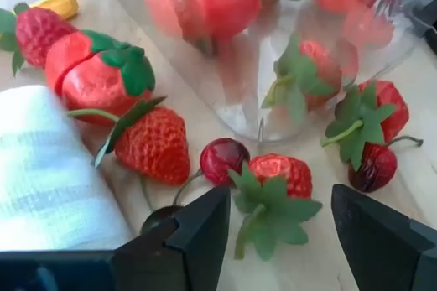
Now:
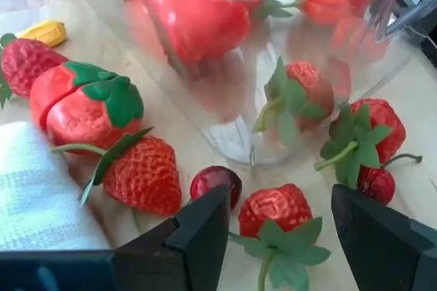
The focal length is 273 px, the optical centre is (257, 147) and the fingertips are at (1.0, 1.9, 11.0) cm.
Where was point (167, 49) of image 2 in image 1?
[182, 22]
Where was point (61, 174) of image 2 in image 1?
[76, 138]
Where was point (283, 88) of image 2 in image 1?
[294, 65]
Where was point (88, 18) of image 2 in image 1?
out of view
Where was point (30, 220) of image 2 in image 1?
[46, 177]
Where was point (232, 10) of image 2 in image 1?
out of view
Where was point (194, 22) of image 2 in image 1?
out of view
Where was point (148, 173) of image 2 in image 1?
[160, 139]
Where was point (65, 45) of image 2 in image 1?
[77, 19]
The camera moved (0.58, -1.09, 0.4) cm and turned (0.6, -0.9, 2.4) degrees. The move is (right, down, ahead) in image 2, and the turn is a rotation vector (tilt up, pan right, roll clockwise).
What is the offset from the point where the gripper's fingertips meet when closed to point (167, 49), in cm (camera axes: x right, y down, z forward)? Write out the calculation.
In image 1: (182, 22)
Lens distortion: small
With the camera's turn undone = (182, 22) rotated by (-0.6, 0.9, -2.4) degrees = (182, 29)
Disparity in y = 29 - 49 = -20 px
Pixels from centre = 29 - 147 = -118 px
Depth = (focal length · move down - pixels from centre · move ahead) / disparity = (273 · (-1.09) - (-118) · 0.4) / (-20) = (-297.57 - (-47.2)) / (-20) = -250.37 / (-20) = 12.5 cm
Right of the camera = (x - centre x) · depth / focal length = (167 - 257) · 12.5 / 273 = -4.1 cm
Down from the camera = (y - centre y) · depth / focal length = (49 - 147) · 12.5 / 273 = -4.5 cm
Offset = (right, down, depth) - fingertips = (-4.1, -4.5, 12.5) - (1.0, 1.9, 11.0) = (-5.1, -6.4, 1.5) cm
Between the fingers? no
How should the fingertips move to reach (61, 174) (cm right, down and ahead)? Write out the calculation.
In image 1: (76, 138)
Lens distortion: small
With the camera's turn undone = (76, 138) rotated by (-0.6, 0.9, -2.4) degrees = (82, 148)
Disparity in y = 148 - 174 = -26 px
Pixels from centre = 148 - 147 = 1 px
Depth = (focal length · move down - pixels from centre · move ahead) / disparity = (273 · (-1.09) - 1 · 0.4) / (-26) = (-297.57 - 0.4) / (-26) = -297.97 / (-26) = 11.5 cm
Right of the camera ≈ -8.4 cm
Down from the camera ≈ 1.2 cm
Offset = (right, down, depth) - fingertips = (-8.4, 1.2, 11.5) - (1.0, 1.9, 11.0) = (-9.4, -0.7, 0.5) cm
Between the fingers? no
